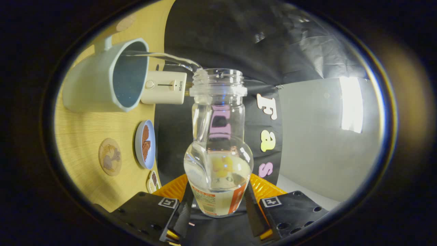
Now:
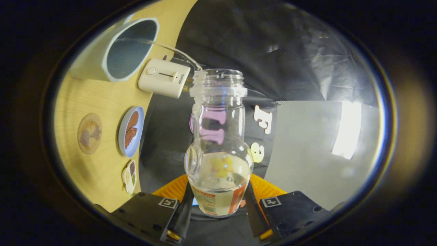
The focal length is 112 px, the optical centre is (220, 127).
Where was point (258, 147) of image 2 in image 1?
[268, 134]
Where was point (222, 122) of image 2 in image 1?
moved
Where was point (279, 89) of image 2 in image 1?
[276, 75]
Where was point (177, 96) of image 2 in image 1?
[181, 102]
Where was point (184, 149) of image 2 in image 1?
hidden
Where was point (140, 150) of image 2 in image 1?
[157, 159]
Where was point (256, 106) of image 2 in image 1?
[258, 94]
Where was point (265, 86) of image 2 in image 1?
[261, 74]
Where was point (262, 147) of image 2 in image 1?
[272, 133]
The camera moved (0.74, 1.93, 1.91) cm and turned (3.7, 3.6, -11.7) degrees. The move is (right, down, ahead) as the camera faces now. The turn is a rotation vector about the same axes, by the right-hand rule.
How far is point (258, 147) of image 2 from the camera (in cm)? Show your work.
Match in image 1: (268, 134)
Lens distortion: too large to triangulate
Depth ≈ 119.7 cm
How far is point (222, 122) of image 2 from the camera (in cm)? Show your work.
Match in image 1: it moved, so can't triangulate
Depth ≈ 8.0 cm
